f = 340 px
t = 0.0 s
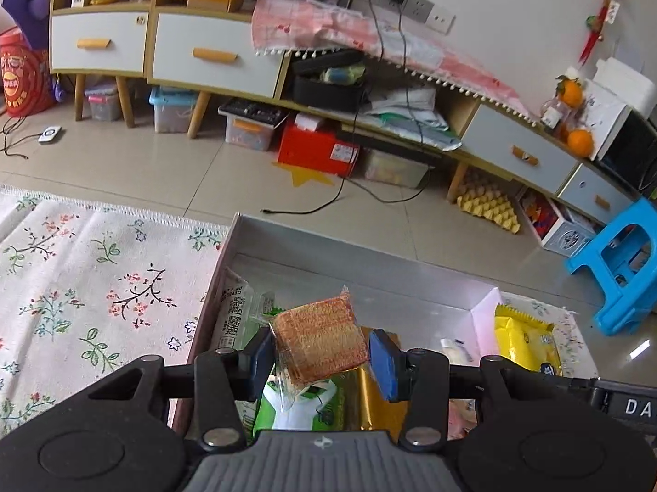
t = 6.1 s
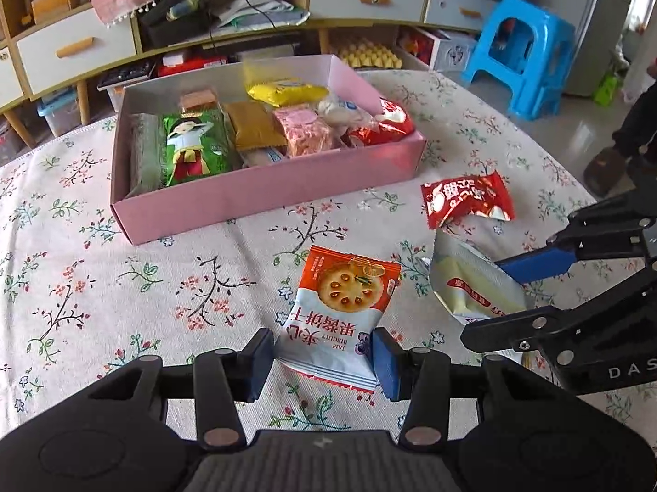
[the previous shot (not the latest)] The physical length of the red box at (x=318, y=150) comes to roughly 0.22 metres.
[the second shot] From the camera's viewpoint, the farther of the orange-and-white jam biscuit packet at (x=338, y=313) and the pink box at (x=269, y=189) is the pink box.
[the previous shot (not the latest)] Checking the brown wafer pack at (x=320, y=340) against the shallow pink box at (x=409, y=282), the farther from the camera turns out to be the shallow pink box.
